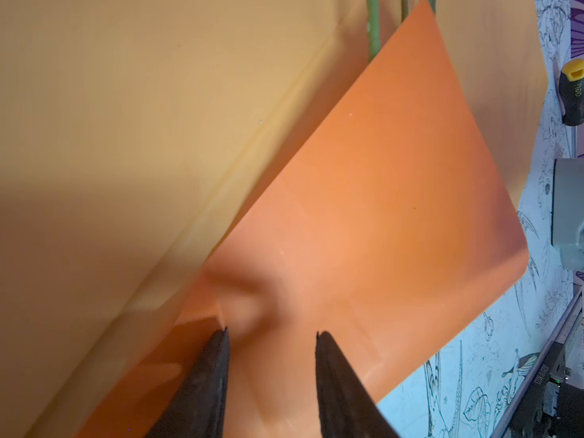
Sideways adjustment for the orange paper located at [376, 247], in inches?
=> Right by 2.0 inches
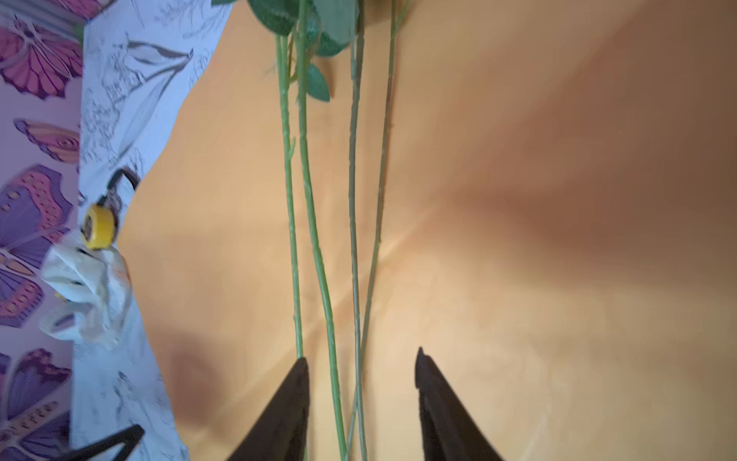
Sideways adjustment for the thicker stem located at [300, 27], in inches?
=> Left by 1.5 inches
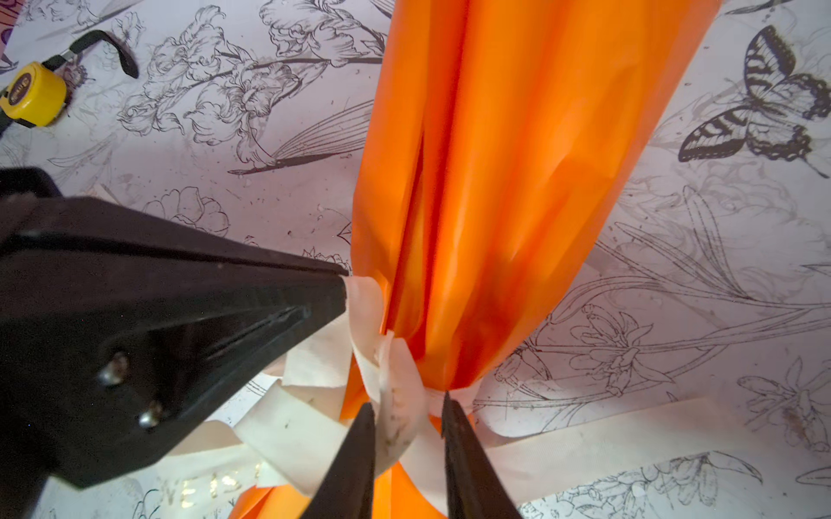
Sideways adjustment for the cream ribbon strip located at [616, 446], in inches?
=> Right by 4.4 inches
